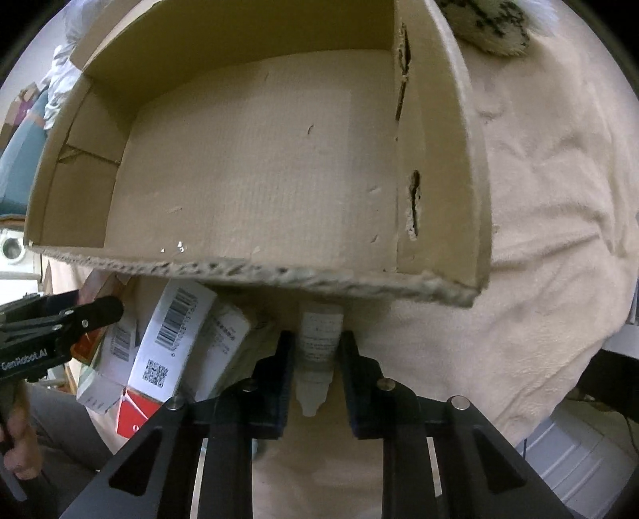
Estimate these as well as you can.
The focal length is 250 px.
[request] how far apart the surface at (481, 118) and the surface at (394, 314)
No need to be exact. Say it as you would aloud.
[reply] five inches
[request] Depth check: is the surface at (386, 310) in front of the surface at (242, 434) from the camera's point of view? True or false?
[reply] false
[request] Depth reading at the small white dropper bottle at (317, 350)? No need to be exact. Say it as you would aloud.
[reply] four inches
